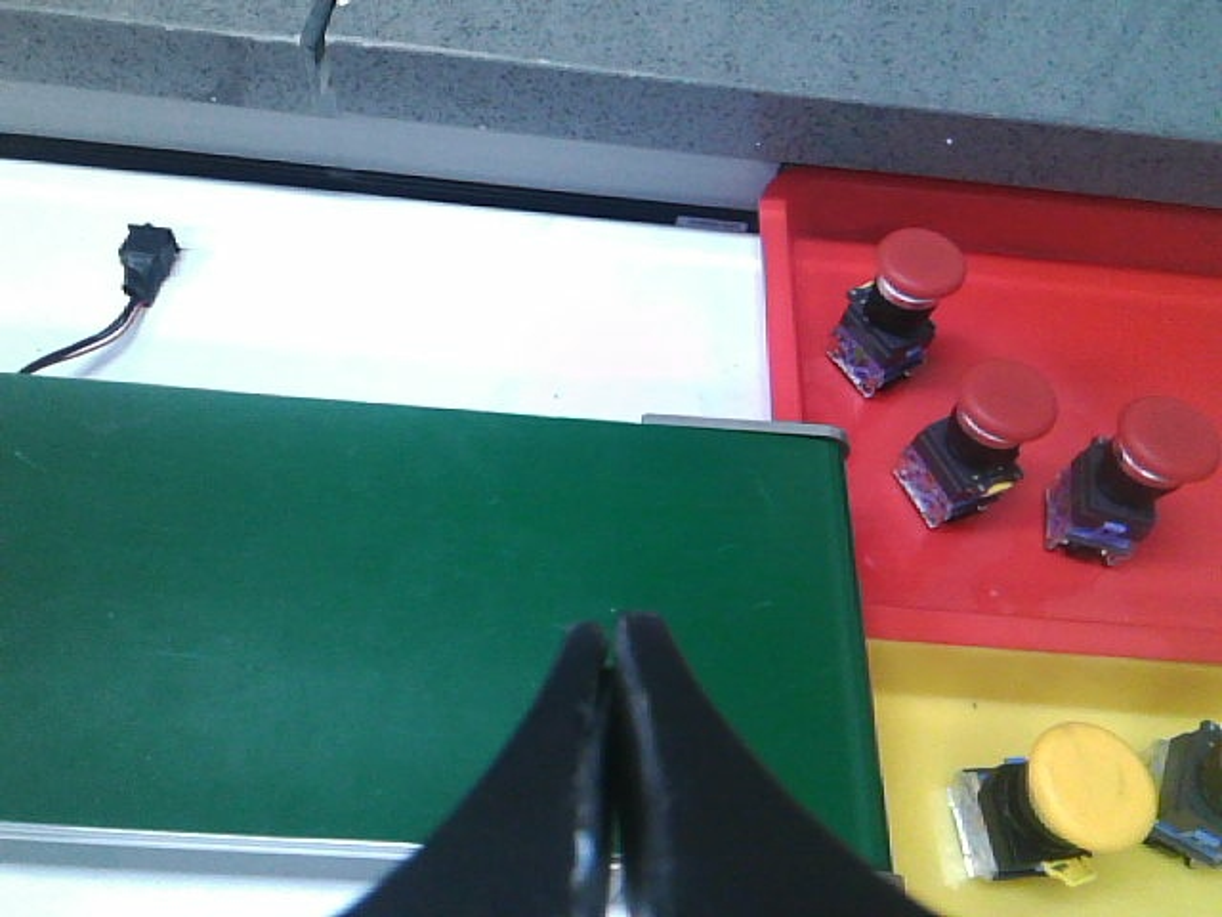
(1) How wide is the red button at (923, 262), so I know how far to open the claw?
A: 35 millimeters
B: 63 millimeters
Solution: A: 35 millimeters
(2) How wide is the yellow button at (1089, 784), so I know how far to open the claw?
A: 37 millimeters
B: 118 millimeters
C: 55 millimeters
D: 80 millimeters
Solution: A: 37 millimeters
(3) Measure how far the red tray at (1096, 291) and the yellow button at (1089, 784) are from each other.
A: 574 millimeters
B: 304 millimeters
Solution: B: 304 millimeters
